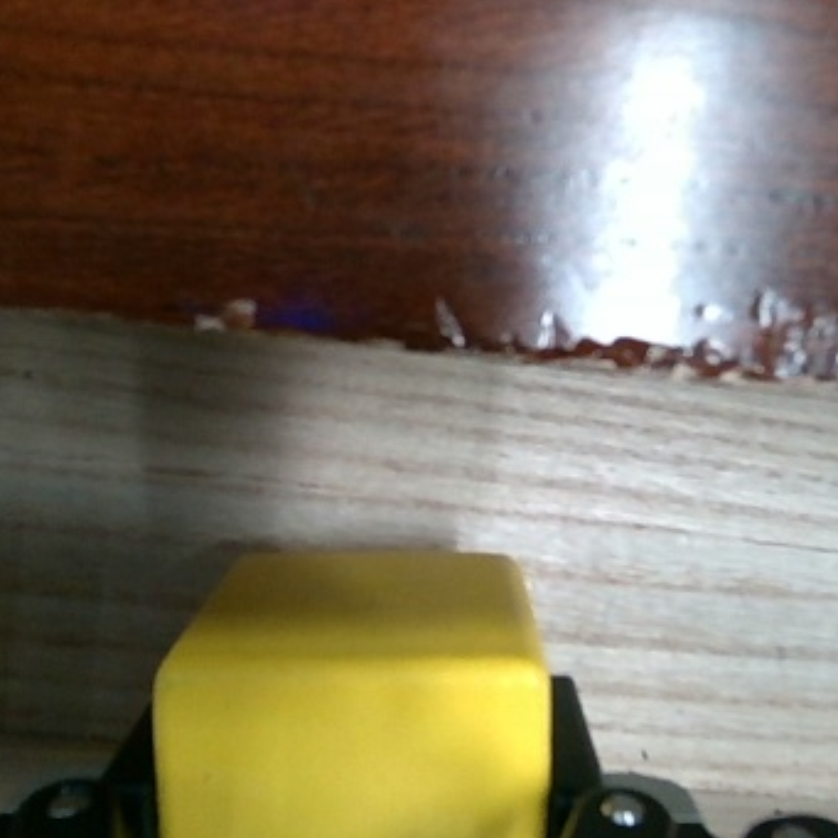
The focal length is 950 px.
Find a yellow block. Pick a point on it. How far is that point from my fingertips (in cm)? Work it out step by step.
Where the fingertips would meet: at (378, 726), depth ≈ 16.4 cm
Yellow block: at (355, 701), depth ≈ 11.8 cm
Ahead = object depth - fingertip depth = 11.8 - 16.4 = -4.6 cm
Right of the fingertips ≈ 0.0 cm
Down from the fingertips ≈ -2.0 cm
Total distance = √(ahead² + right² + down²) = √((-4.6)² + 0.0² + (-2.0)²) = 5.0 cm
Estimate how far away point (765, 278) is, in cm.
9.1
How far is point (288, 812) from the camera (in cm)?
11.9
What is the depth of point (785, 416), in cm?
19.8
